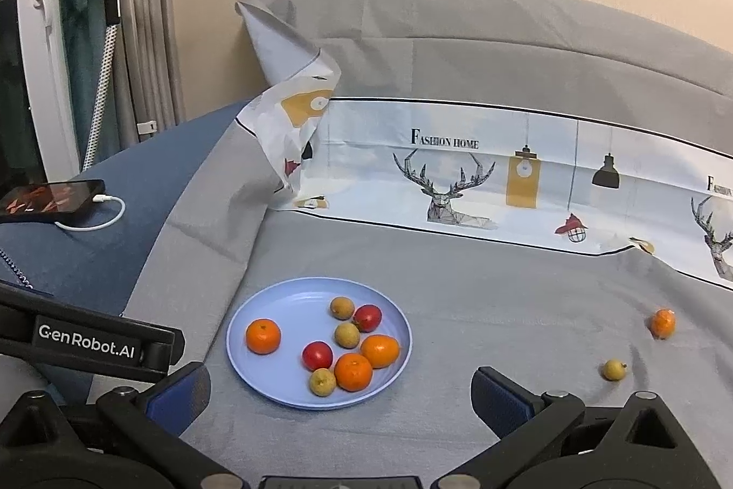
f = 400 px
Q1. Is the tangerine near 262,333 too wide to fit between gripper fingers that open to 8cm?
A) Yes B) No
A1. B

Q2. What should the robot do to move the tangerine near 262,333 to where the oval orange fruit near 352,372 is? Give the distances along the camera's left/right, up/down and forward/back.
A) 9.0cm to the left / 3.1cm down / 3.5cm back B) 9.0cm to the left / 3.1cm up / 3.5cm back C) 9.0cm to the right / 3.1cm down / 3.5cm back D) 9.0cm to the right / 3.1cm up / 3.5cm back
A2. C

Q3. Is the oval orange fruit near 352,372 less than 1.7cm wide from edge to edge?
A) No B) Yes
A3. A

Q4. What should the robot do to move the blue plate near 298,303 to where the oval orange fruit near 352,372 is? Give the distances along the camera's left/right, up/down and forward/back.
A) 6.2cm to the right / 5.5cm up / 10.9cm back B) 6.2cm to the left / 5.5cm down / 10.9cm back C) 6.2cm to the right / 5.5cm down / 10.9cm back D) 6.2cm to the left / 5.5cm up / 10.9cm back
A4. C

